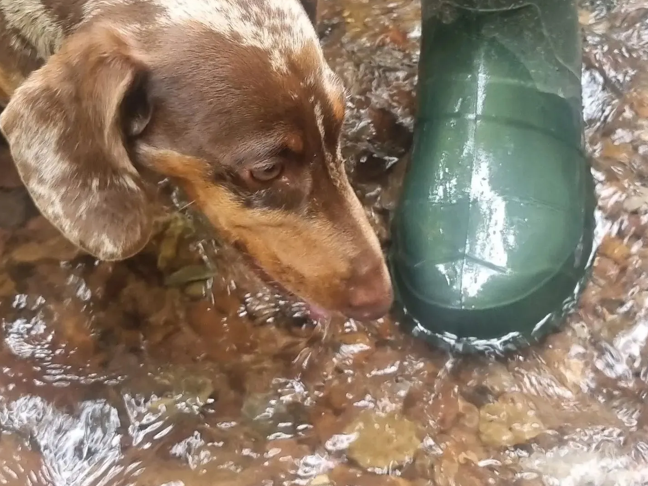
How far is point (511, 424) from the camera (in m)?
0.624
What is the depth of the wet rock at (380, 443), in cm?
62.0
